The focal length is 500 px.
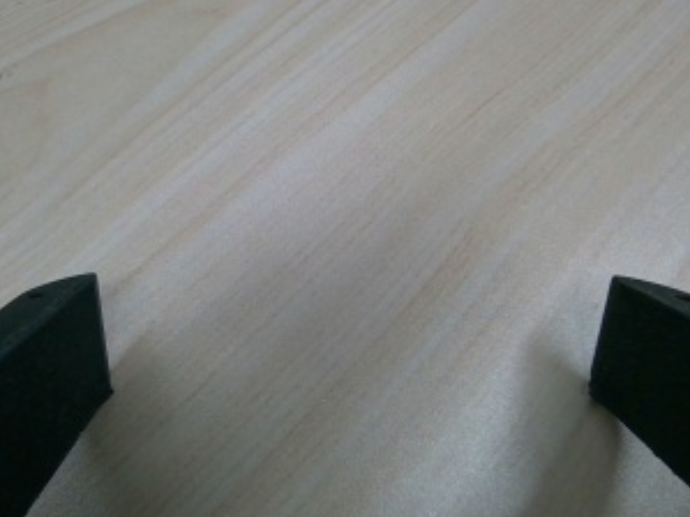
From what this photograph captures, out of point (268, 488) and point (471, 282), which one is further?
point (471, 282)

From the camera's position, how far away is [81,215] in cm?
10.9

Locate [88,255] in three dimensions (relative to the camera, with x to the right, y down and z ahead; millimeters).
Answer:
(-56, -1, 105)

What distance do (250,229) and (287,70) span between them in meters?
0.050

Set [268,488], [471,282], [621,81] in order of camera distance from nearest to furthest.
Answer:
[268,488]
[471,282]
[621,81]

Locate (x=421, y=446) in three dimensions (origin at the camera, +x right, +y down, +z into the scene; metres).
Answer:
(0.014, 0.035, 0.093)

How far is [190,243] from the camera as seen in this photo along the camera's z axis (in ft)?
0.355

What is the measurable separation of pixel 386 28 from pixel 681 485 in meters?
0.127

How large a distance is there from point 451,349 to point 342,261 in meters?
0.029

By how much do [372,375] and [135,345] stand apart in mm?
48

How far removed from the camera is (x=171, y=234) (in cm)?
10.9

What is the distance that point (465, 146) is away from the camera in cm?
12.6

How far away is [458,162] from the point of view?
0.123 m

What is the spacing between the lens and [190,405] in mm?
93

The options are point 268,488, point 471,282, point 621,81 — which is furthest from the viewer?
point 621,81

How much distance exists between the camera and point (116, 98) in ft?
0.412

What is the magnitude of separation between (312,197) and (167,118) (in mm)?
44

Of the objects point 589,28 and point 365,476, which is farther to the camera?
point 589,28

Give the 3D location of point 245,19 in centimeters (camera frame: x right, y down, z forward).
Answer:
(-2.9, -6.9, 14.2)

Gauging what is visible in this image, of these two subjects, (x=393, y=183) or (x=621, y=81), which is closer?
(x=393, y=183)

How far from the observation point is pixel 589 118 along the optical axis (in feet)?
0.436

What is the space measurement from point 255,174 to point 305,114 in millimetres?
22

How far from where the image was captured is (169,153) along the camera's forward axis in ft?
0.390
